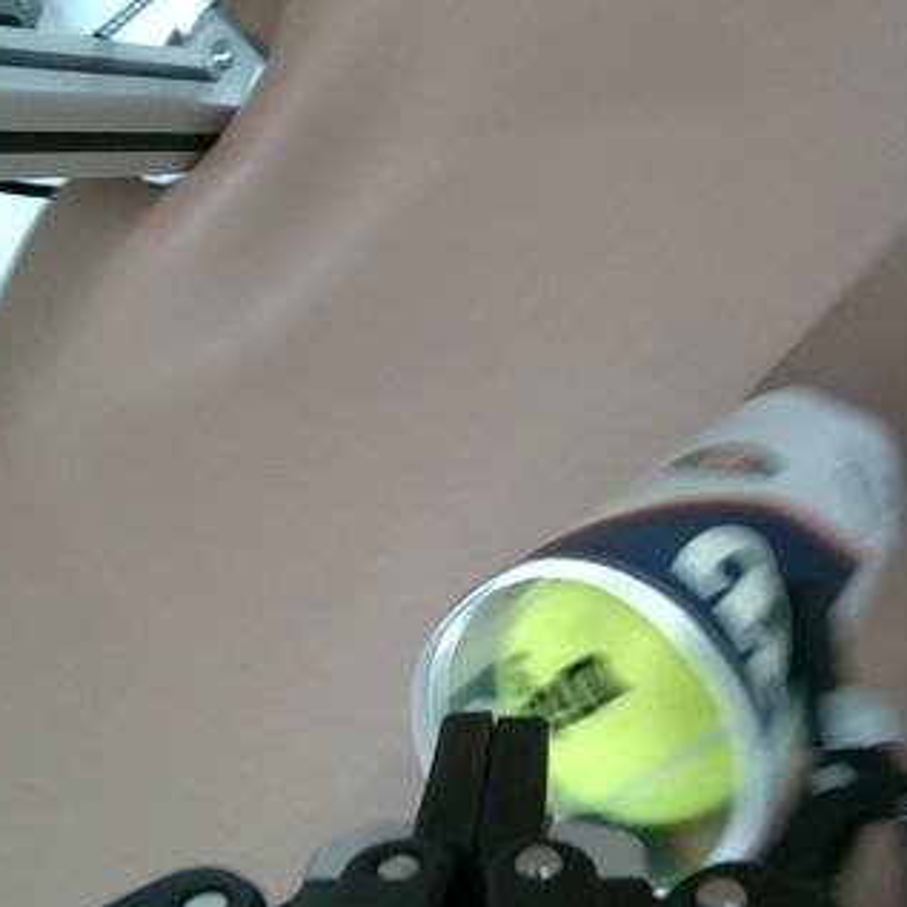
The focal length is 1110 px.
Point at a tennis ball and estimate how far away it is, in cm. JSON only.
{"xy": [639, 745], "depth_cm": 19.7}
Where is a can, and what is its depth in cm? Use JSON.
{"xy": [779, 502], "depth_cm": 26.6}
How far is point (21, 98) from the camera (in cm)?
36.0
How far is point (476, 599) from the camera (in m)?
0.206
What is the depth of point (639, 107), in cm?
40.4
